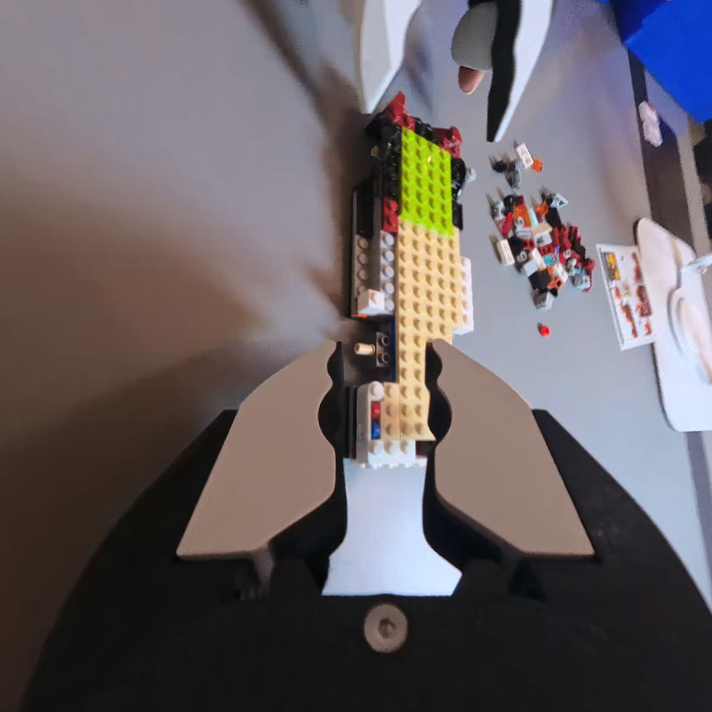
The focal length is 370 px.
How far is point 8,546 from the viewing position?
10.8cm

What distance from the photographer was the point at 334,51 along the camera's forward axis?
203 mm

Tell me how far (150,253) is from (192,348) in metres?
0.037

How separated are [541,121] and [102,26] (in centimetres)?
30.6

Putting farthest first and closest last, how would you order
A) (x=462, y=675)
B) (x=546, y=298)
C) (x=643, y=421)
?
(x=643, y=421) > (x=546, y=298) > (x=462, y=675)

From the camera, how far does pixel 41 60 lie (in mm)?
136

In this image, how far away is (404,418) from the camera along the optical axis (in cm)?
15.7

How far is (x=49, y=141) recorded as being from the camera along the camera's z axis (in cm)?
13.2

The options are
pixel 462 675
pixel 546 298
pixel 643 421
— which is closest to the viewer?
pixel 462 675

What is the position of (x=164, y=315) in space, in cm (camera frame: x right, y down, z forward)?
(-6.7, -1.4, 13.9)

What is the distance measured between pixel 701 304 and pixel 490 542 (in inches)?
21.30

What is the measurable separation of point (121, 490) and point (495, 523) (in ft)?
0.381

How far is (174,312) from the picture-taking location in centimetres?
14.1

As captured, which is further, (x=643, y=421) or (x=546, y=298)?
(x=643, y=421)

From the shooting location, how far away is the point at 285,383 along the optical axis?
0.105 metres

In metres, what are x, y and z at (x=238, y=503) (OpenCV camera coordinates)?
(-0.022, 0.028, 0.072)

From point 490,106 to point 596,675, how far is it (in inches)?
9.87

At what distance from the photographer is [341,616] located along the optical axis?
0.163 ft

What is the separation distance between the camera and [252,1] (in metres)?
0.183

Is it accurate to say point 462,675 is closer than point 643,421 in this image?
Yes

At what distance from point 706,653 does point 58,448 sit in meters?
0.155

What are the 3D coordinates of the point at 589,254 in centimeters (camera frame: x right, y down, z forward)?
(20.5, -8.8, 30.8)
